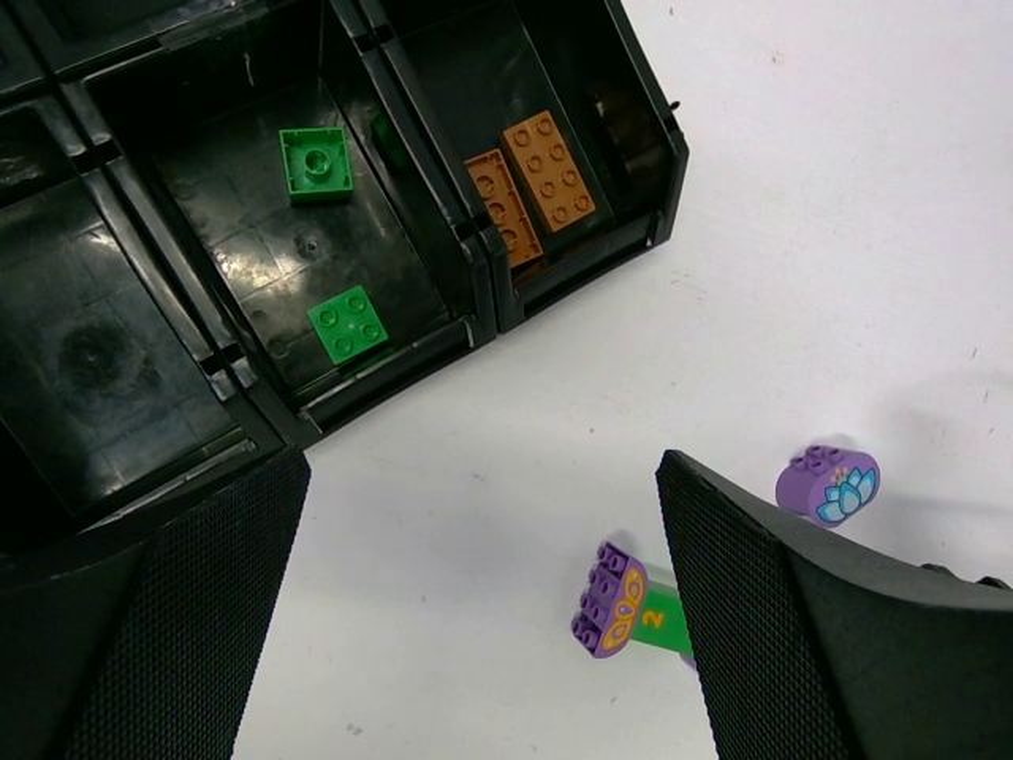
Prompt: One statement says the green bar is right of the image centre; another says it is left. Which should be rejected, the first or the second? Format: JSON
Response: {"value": "the second"}

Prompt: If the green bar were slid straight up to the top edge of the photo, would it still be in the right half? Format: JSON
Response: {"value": "yes"}

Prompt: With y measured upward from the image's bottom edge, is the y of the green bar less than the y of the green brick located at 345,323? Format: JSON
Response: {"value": "yes"}

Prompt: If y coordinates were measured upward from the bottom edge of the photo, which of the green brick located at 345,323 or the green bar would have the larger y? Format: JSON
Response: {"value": "the green brick"}

